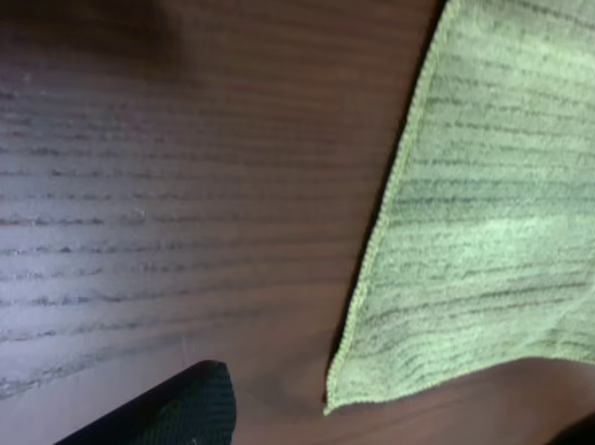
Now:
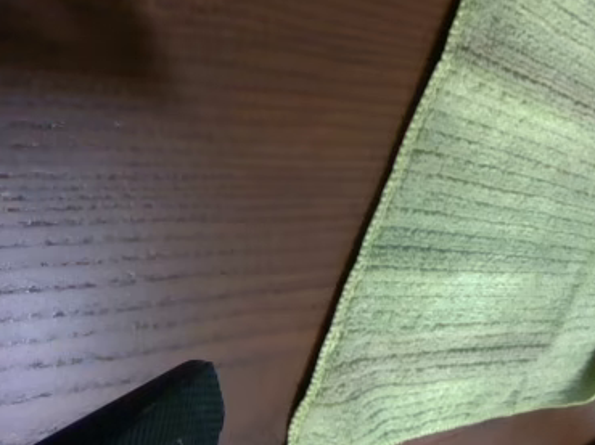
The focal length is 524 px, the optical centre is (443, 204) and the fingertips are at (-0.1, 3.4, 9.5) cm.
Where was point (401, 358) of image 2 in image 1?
[433, 307]
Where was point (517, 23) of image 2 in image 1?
out of view
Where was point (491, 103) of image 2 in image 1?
[509, 42]
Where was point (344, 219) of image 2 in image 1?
[365, 167]
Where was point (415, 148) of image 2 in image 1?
[429, 97]
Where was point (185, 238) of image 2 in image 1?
[198, 178]
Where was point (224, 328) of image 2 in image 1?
[240, 275]
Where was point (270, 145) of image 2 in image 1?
[289, 84]
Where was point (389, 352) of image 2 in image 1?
[421, 302]
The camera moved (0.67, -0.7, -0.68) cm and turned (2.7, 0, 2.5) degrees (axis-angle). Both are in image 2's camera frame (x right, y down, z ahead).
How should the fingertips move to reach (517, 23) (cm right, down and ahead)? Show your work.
In image 1: out of view, so can't triangulate
Depth by eye ≈ 18.4 cm
Right of the camera = (x - centre x) × depth / focal length = (517 - 443) × 18.4 / 524 = 2.6 cm
Down from the camera = (y - centre y) × depth / focal length = (23 - 204) × 18.4 / 524 = -6.4 cm
Offset = (right, down, depth) - fingertips = (2.6, -6.4, 18.4) - (-0.1, 3.4, 9.5) = (2.7, -9.8, 8.9) cm
Between the fingers? no
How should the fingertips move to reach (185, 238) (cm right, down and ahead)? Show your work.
In image 1: (198, 178)
Lens distortion: small
Without the rotation = (198, 178) rotated by (-2.7, 0, -2.5) degrees = (198, 213)
Parallax in y = 213 - 238 = -25 px
Pixels from centre = 213 - 204 = 9 px
Depth = (focal length × move down - pixels from centre × move ahead) / parallax = (524 × (-0.7) - 9 × (-0.68)) / (-25) = (-366.8 - (-6.12)) / (-25) = -360.68 / (-25) = 14.4 cm
Right of the camera = (x - centre x) × depth / focal length = (185 - 443) × 14.4 / 524 = -7.1 cm
Down from the camera = (y - centre y) × depth / focal length = (238 - 204) × 14.4 / 524 = 0.9 cm
Offset = (right, down, depth) - fingertips = (-7.1, 0.9, 14.4) - (-0.1, 3.4, 9.5) = (-7.0, -2.5, 4.9) cm
Between the fingers? no
